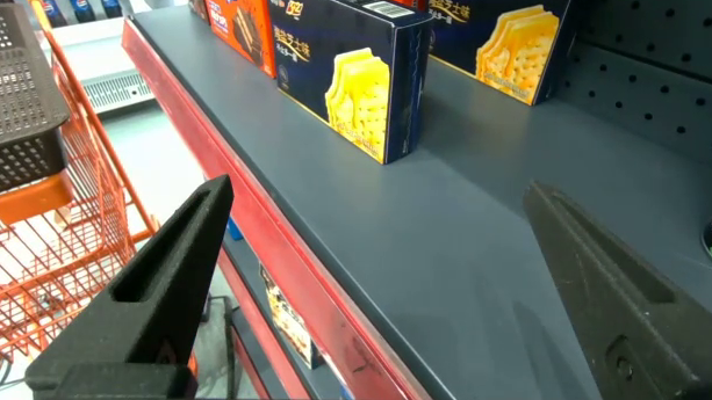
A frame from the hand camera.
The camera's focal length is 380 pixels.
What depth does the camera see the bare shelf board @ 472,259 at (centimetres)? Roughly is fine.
26 cm
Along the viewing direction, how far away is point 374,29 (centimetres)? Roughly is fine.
28 cm
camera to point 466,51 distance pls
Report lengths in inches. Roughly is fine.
17 in
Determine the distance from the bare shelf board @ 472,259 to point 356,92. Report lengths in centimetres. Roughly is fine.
17 cm
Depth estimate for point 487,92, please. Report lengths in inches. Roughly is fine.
17 in
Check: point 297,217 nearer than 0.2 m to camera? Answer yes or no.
No
